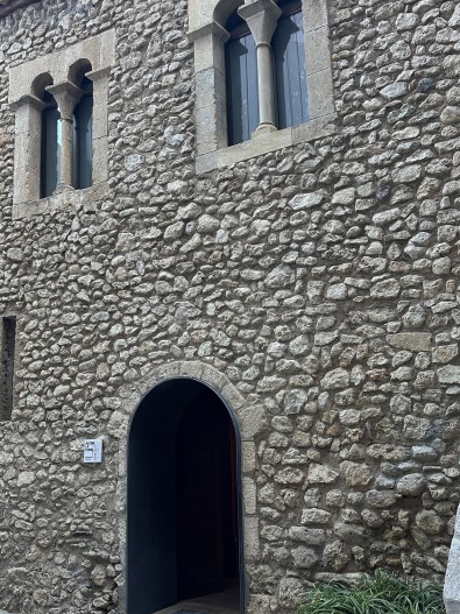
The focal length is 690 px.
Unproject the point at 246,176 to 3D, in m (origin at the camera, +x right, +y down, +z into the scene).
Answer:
(0.12, -0.99, 5.20)

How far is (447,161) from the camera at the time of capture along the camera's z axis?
14.2 ft

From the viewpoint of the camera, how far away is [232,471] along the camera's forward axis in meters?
6.68

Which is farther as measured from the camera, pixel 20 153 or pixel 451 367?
pixel 20 153

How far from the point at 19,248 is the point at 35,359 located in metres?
1.11

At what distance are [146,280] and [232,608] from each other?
275cm

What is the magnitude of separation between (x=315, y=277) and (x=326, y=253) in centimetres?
19

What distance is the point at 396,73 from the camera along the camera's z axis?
182 inches

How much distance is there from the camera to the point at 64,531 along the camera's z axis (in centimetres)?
575

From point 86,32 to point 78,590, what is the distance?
195 inches

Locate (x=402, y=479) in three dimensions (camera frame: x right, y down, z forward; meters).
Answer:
(1.05, 1.05, 4.21)

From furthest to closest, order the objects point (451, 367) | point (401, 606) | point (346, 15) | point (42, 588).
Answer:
point (42, 588) → point (346, 15) → point (451, 367) → point (401, 606)

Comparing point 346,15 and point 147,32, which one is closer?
point 346,15

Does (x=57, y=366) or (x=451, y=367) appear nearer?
(x=451, y=367)

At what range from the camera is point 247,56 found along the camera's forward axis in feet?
18.5

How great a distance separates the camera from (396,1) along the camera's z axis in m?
4.69

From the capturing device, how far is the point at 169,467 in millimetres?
5898

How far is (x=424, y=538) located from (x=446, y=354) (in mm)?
1096

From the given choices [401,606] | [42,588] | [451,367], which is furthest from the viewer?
[42,588]

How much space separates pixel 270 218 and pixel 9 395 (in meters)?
3.19

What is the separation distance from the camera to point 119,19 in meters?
6.23

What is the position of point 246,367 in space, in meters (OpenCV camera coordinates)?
(0.12, 0.43, 4.97)

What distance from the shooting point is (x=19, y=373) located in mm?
6356
